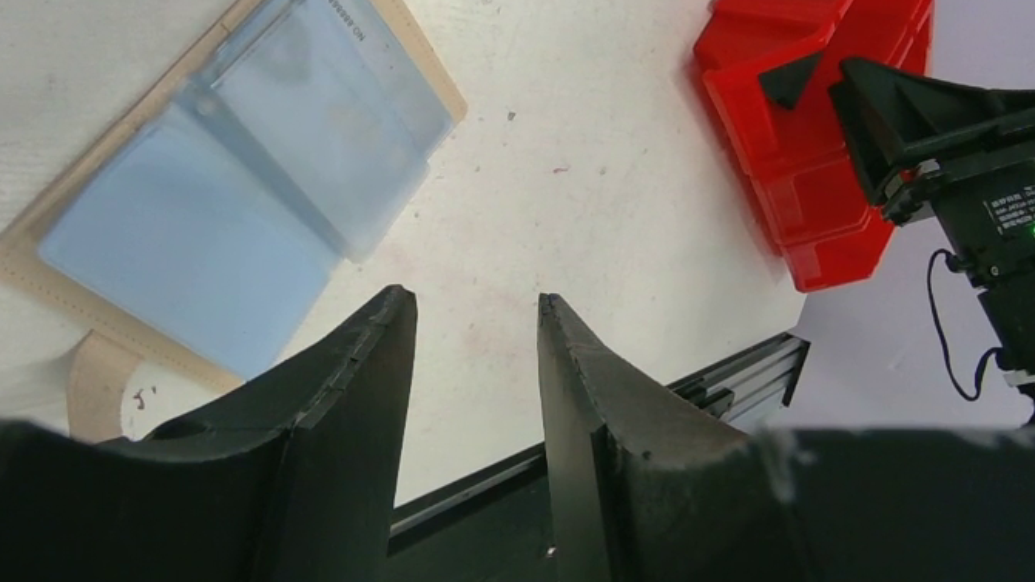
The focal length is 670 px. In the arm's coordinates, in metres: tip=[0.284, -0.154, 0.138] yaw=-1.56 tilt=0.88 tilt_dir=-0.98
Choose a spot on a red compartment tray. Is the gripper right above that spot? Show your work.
Red compartment tray: pixel (824, 0)
Where the gripper would land: (223, 164)
Gap right in the image ≈ 0.334 m
Gap up in the image ≈ 0.033 m
Image right, in the arm's axes = (cos(yaw), sin(yaw)) = (cos(-1.56), sin(-1.56)) = (0.011, -1.000)
Image up, in the arm's axes = (-sin(yaw), cos(yaw)) = (1.000, 0.011)
Move = gap right × image right + gap up × image up = 0.334 × (0.011, -1.000) + 0.033 × (1.000, 0.011) = (0.037, -0.334) m
Goal = tip + move = (0.284, -0.154) + (0.037, -0.334) = (0.321, -0.488) m
Length of the move = √(0.037² + (-0.334)²) = 0.336 m
Lined up (within 0.02 m)? 0.336 ≥ 0.02, so no
